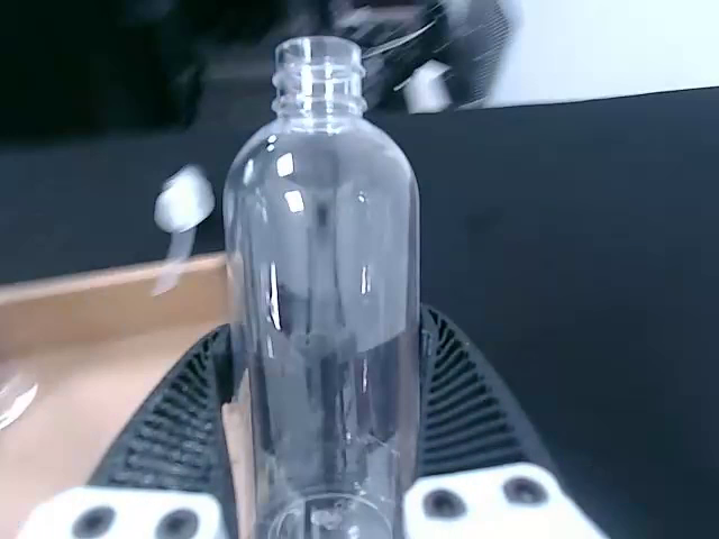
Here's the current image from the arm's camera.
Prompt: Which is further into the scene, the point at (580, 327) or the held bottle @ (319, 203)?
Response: point at (580, 327)

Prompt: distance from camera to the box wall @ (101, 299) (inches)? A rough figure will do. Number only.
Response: 10

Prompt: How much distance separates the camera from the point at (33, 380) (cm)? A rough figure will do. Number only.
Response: 27

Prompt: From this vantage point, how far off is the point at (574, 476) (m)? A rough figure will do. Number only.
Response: 0.25

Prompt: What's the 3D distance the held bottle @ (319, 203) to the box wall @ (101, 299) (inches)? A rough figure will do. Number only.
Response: 7

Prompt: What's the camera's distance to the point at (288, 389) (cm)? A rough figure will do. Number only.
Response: 14

